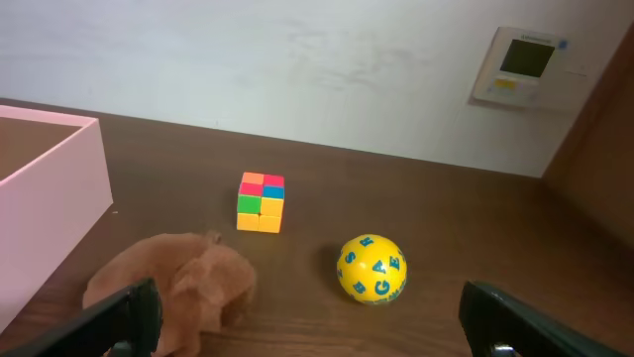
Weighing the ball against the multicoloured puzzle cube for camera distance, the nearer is the ball.
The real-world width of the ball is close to six centimetres.
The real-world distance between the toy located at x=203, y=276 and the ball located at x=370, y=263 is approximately fourteen centimetres.
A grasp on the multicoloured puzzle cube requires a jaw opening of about five centimetres.
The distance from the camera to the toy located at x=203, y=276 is twenty-three centimetres.
